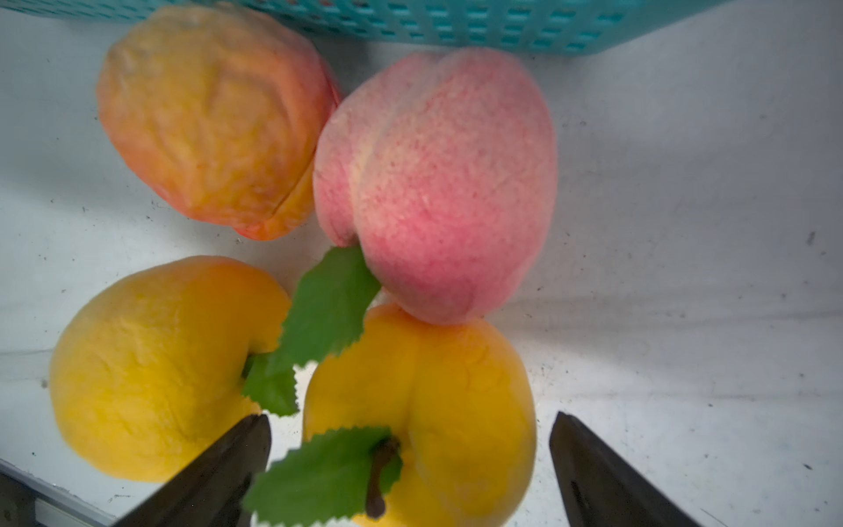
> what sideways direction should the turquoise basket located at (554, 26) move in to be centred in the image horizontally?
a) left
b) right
a)
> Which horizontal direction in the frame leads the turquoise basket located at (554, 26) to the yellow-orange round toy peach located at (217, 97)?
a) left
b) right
a)
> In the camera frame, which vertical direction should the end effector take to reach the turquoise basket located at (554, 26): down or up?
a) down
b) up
b)
